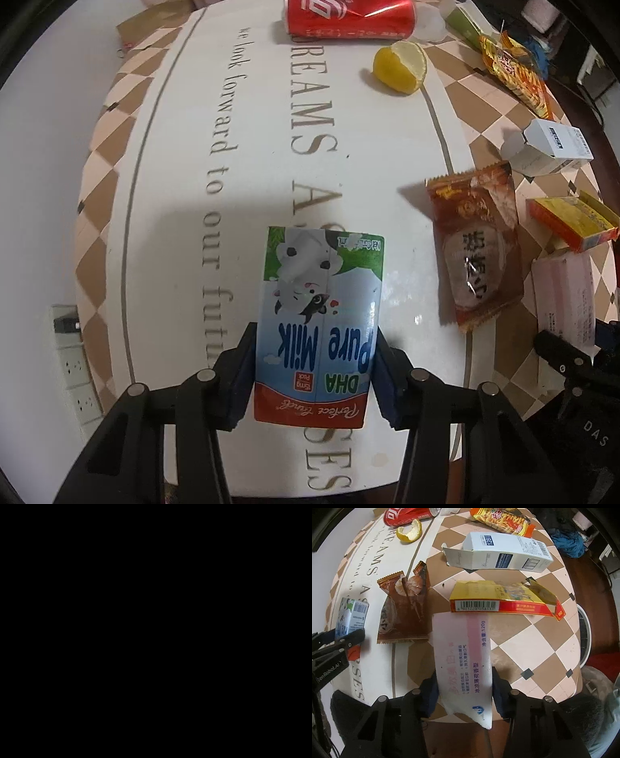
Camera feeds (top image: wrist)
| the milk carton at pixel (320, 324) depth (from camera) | 8.8 centimetres |
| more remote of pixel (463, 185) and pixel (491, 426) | pixel (463, 185) |
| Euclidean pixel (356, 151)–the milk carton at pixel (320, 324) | 10.0 centimetres |
